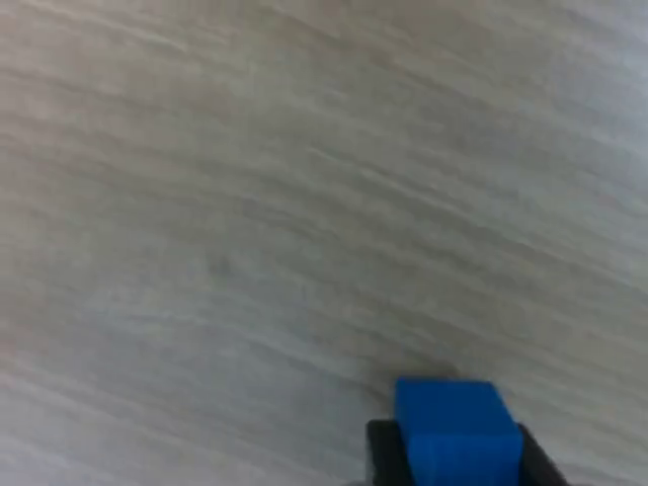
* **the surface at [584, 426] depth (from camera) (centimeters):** 17.5
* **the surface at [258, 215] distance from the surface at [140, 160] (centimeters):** 3.3
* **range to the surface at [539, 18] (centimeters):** 14.3
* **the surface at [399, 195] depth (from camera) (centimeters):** 15.8
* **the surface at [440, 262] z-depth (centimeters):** 16.2
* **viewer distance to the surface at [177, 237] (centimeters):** 16.4
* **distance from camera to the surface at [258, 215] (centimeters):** 16.1
